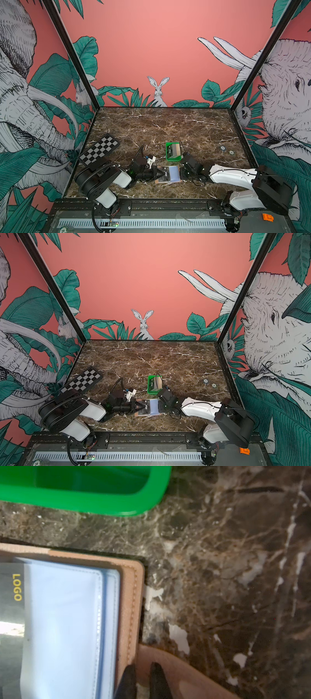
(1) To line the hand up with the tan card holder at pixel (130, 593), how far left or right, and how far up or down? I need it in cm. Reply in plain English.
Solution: Move 0.4 cm to the left and 3.6 cm up.
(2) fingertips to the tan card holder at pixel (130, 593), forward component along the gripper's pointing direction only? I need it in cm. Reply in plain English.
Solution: It's 1.5 cm.
